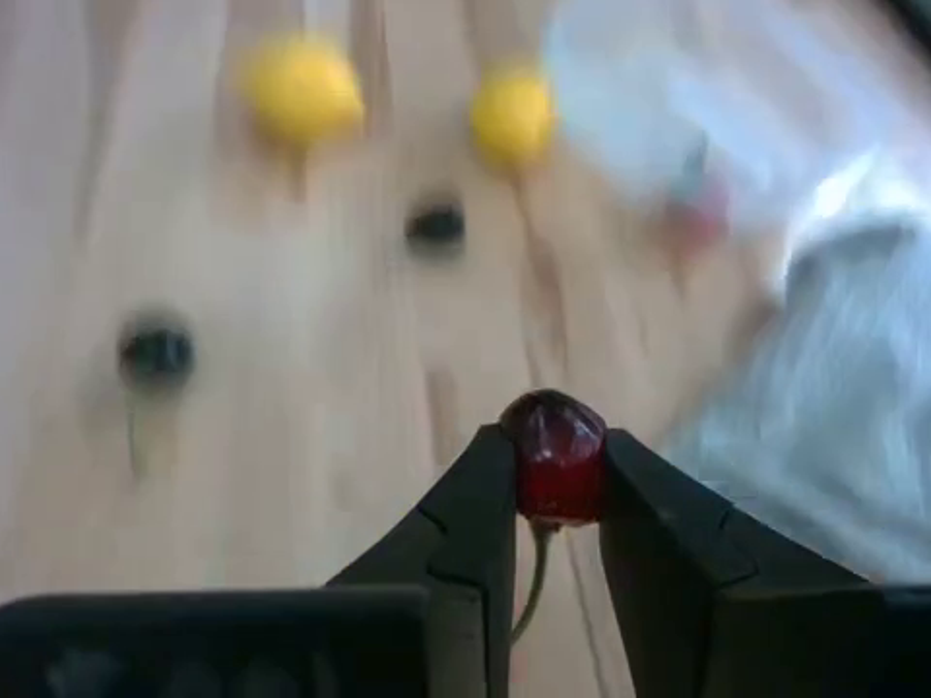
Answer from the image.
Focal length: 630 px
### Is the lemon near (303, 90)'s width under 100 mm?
yep

